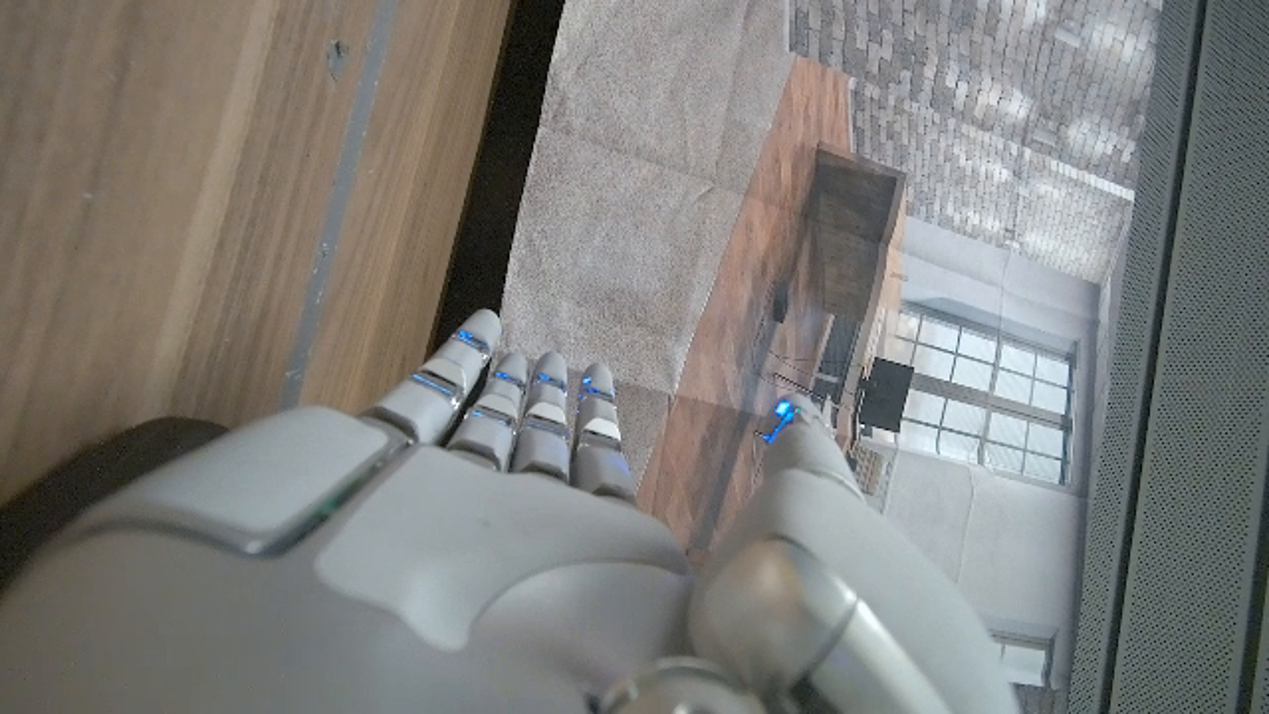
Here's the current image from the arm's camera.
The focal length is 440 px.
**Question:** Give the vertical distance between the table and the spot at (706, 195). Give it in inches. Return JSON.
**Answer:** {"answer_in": 9.8}

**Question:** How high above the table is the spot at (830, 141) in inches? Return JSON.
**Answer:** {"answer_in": 15.0}

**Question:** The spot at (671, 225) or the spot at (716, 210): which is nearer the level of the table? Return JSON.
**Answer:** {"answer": "spot at (671, 225)"}

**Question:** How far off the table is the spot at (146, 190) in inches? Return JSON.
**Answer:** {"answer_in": 0.0}

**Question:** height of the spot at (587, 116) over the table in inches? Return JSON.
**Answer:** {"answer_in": 4.1}

